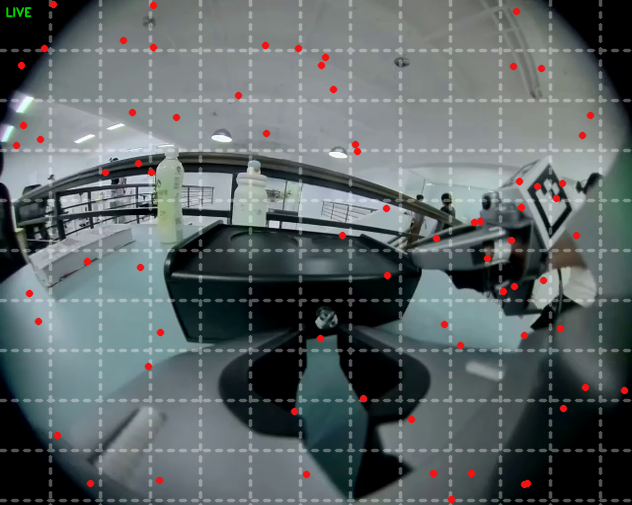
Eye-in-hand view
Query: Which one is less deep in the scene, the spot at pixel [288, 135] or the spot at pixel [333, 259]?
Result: spot at pixel [333, 259]
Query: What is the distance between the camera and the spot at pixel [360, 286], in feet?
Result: 0.4
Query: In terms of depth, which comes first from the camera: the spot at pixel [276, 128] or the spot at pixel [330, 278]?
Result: spot at pixel [330, 278]
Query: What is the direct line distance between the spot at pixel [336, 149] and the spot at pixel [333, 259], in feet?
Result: 14.7
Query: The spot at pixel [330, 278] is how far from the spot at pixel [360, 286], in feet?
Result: 0.1
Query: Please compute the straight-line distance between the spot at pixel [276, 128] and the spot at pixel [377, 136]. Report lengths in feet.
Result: 10.9
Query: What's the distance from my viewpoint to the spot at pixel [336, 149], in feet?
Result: 11.7
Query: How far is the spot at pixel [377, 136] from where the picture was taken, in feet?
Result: 12.2
